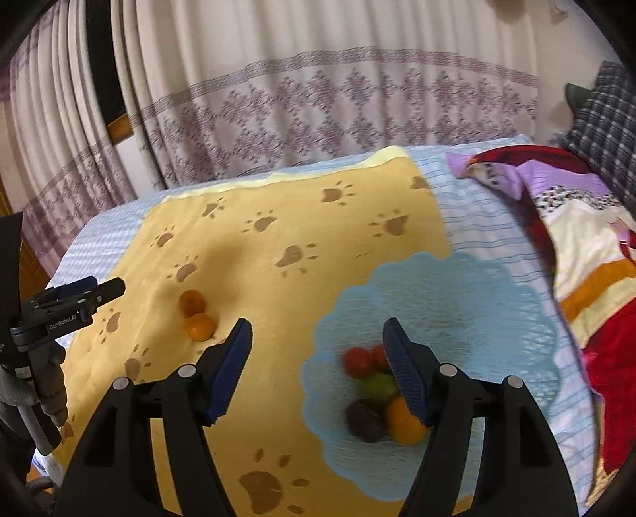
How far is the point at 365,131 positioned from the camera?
0.719 metres

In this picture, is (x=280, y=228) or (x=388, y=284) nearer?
(x=388, y=284)

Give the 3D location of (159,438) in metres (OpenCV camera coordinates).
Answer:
(-0.176, 0.201, 0.176)

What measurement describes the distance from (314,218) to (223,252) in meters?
0.161

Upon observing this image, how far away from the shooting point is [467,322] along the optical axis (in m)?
0.201

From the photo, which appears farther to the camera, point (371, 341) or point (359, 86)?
point (359, 86)

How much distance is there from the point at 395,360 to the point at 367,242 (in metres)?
0.246

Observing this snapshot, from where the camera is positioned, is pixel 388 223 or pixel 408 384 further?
pixel 388 223

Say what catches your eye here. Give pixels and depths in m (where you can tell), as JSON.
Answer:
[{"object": "oranges", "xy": [197, 316], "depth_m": 0.273}, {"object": "colourful quilt", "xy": [576, 239]}, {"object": "basket", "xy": [457, 302], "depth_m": 0.209}, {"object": "fruits", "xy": [378, 394], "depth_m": 0.171}]

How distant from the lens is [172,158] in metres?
0.747

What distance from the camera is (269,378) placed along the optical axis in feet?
0.733

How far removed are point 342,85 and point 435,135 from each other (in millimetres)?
368

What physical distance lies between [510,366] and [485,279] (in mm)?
87

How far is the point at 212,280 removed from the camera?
13.58 inches

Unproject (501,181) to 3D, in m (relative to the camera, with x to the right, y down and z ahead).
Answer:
(0.299, -0.128, 0.293)

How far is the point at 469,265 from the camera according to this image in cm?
19.8

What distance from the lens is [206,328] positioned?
26.9 centimetres

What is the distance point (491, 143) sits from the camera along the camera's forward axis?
0.462m
